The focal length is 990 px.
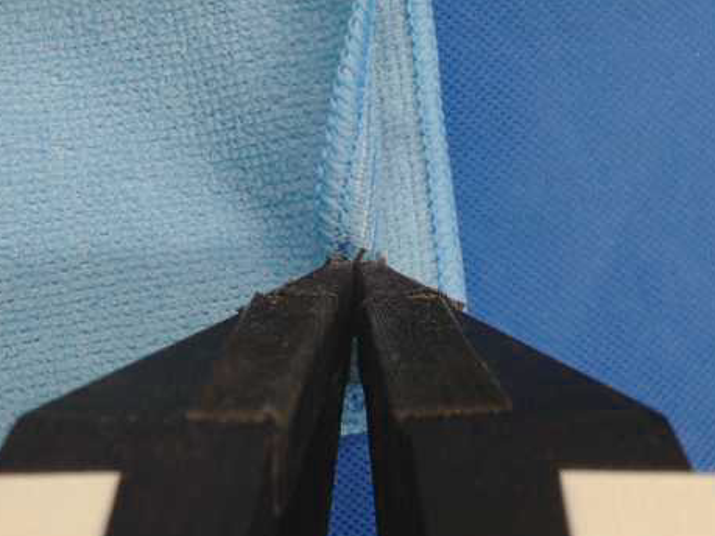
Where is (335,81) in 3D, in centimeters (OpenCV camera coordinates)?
(-0.3, -2.9, 15.4)

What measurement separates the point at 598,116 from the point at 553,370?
4.07 inches

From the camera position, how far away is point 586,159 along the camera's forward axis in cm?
17.6

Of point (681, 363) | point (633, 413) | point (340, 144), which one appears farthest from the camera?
point (340, 144)

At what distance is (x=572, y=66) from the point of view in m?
0.175

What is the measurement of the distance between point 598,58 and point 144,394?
0.125 m

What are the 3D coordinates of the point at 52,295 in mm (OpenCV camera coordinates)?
(-47, 4, 152)

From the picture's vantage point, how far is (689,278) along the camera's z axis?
0.177m

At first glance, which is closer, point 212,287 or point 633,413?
point 633,413

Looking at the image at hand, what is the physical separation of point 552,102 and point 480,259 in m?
0.031

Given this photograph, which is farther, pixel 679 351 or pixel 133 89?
pixel 133 89

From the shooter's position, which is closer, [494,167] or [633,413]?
[633,413]

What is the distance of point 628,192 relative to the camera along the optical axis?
6.94 inches

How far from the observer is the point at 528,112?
175 millimetres

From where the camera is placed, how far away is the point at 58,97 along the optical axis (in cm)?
15.4

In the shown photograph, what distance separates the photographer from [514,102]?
0.572ft

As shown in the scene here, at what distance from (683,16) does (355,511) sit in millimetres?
103

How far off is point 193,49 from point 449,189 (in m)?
0.046

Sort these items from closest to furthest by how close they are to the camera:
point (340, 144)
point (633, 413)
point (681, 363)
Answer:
point (633, 413) → point (681, 363) → point (340, 144)

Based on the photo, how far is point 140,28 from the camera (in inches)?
6.12

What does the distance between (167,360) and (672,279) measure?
0.117 meters

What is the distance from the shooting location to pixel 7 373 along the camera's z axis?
107 millimetres

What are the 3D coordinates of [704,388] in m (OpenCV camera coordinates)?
(0.036, 0.012, 0.103)
